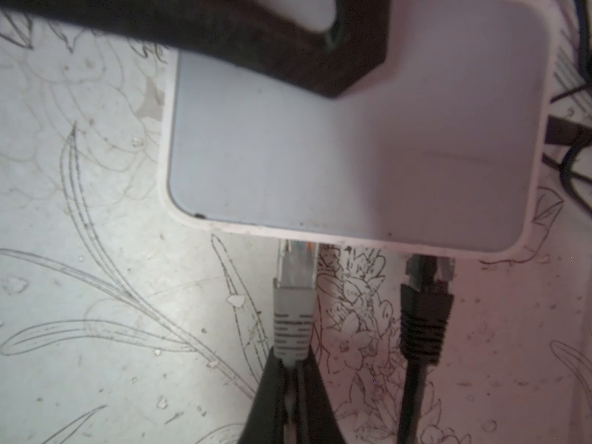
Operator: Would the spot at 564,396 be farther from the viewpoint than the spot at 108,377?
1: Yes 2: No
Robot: 1
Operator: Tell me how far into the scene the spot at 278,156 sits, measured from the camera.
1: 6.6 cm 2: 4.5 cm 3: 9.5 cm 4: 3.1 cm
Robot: 1
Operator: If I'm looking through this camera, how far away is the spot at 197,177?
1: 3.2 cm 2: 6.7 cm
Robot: 2
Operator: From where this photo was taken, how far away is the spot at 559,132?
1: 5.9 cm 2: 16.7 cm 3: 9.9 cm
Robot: 3
